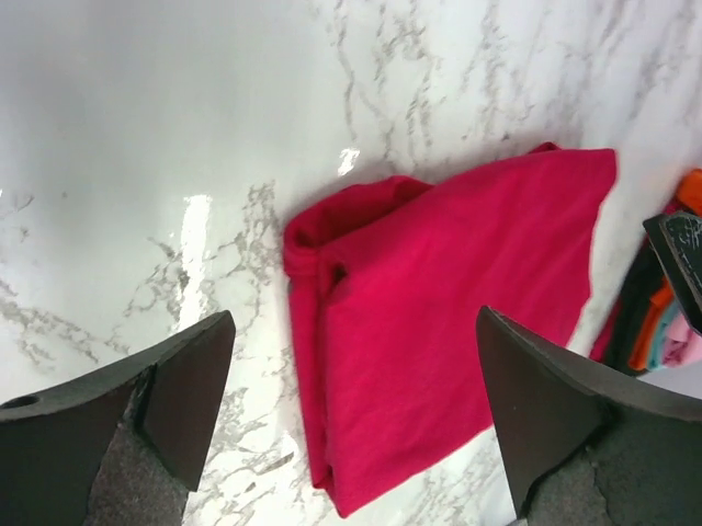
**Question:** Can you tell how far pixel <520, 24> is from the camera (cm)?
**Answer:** 23.2 centimeters

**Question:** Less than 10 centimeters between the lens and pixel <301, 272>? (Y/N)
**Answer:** N

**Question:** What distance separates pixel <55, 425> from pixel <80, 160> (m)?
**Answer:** 0.117 meters

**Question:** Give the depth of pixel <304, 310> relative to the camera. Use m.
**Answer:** 0.218 meters

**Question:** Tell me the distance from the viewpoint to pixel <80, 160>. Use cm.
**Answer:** 14.7 centimeters

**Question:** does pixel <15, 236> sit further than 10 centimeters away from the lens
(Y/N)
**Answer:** Y

